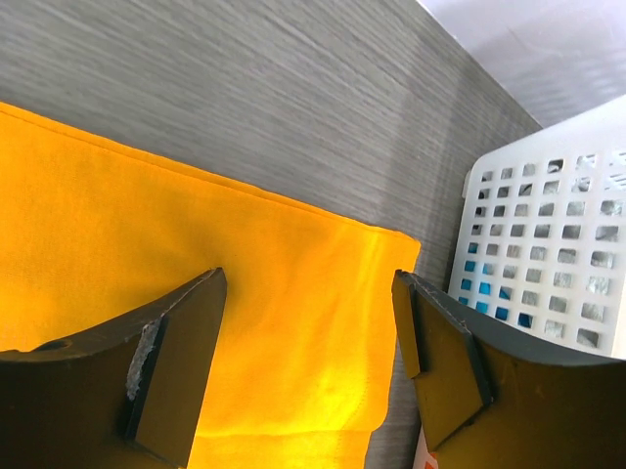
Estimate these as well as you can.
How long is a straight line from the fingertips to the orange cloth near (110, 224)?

I'd put it at 7.2 cm.

